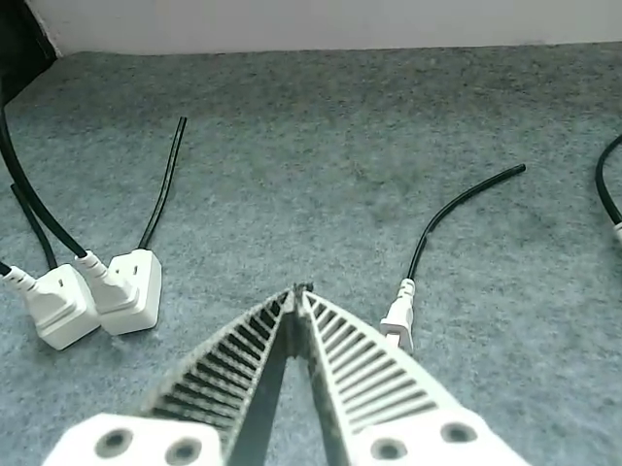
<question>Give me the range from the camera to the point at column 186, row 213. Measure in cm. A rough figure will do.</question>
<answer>32 cm</answer>
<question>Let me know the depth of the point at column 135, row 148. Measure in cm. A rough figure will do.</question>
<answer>38 cm</answer>
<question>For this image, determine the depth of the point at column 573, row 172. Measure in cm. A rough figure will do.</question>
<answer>29 cm</answer>
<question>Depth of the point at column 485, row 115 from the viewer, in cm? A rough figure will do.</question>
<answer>34 cm</answer>
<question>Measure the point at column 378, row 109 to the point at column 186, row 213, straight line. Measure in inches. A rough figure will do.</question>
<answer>7 in</answer>
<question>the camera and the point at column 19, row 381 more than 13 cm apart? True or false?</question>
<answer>true</answer>
